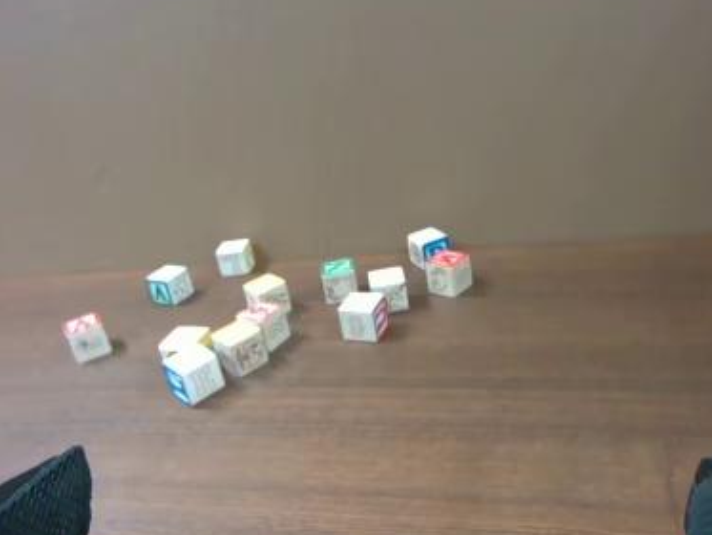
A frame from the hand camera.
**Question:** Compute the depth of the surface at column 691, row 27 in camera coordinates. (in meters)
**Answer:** From the lens, the surface at column 691, row 27 is about 0.498 meters away.

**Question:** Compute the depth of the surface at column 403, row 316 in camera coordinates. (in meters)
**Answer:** From the lens, the surface at column 403, row 316 is about 0.531 meters away.

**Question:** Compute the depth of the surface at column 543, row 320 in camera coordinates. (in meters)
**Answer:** From the lens, the surface at column 543, row 320 is about 0.485 meters away.

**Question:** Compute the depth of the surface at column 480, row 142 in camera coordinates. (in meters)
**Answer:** From the lens, the surface at column 480, row 142 is about 0.584 meters away.

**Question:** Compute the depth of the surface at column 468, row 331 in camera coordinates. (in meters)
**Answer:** From the lens, the surface at column 468, row 331 is about 0.491 meters away.

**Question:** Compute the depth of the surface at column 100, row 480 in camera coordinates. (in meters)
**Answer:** From the lens, the surface at column 100, row 480 is about 0.410 meters away.

